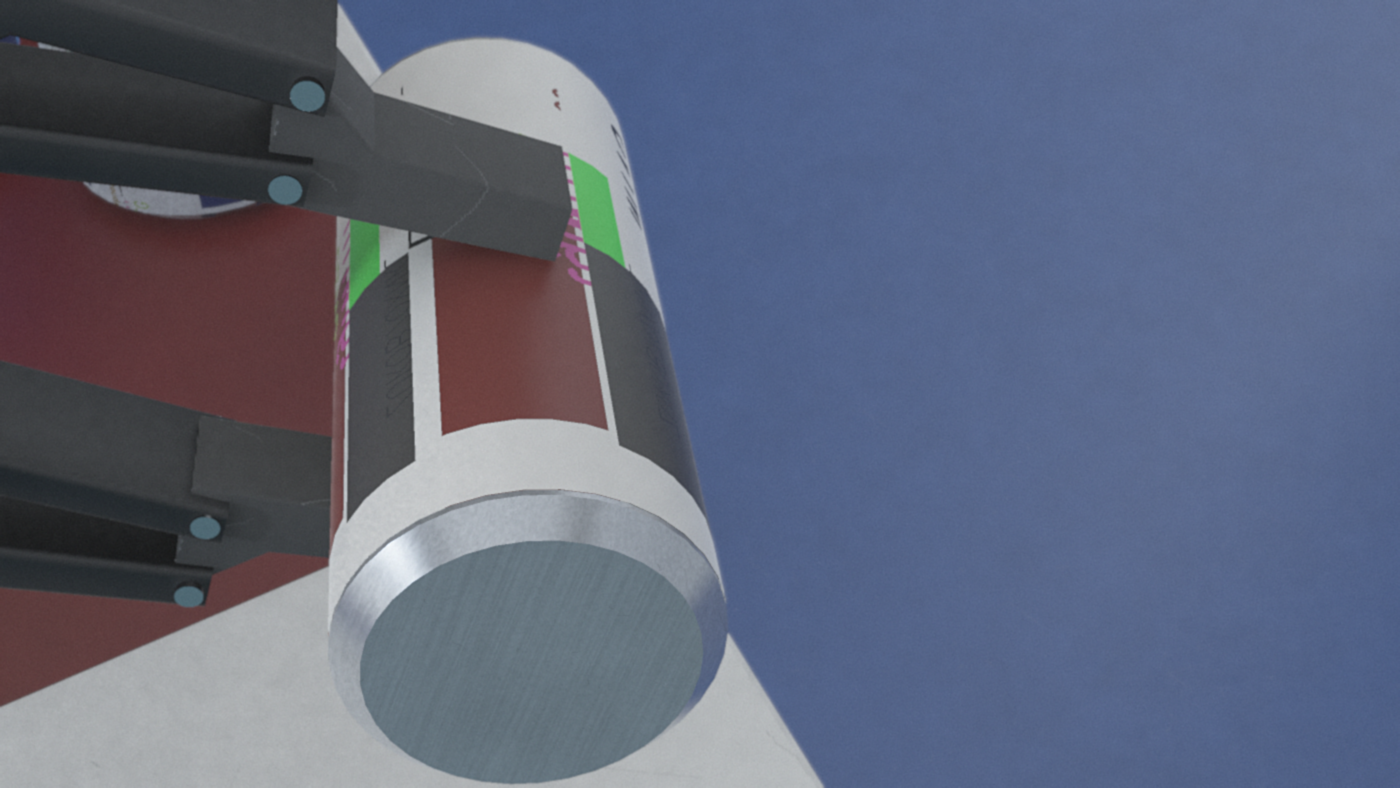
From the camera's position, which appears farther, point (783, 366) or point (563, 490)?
point (783, 366)

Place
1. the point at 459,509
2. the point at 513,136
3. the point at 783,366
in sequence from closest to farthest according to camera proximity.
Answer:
the point at 459,509, the point at 513,136, the point at 783,366

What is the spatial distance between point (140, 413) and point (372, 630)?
0.09m

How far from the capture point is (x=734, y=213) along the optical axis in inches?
62.94

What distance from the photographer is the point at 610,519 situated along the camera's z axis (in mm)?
232

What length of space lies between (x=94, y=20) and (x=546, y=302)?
0.07m

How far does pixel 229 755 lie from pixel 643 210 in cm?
126.2

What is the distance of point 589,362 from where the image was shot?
10.05 inches

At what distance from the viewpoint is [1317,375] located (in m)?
1.46

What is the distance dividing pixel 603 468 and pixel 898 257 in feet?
4.39

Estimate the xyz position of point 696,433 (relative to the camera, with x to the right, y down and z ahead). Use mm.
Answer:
(-3, 30, 1408)

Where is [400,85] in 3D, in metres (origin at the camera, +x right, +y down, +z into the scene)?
(-0.052, -0.054, 0.321)

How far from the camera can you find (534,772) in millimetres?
254

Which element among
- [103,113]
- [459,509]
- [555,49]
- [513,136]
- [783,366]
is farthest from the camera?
[555,49]

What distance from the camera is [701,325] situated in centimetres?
149.5

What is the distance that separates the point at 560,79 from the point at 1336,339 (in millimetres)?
1284

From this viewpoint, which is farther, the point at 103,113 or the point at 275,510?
the point at 275,510

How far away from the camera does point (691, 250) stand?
1.56m

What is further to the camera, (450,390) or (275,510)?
(275,510)

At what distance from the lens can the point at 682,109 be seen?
5.601 feet

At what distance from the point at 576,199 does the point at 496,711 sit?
0.284ft

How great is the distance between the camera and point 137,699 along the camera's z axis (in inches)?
14.53

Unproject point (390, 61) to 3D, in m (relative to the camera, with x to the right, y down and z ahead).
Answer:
(-0.295, -0.317, 1.759)
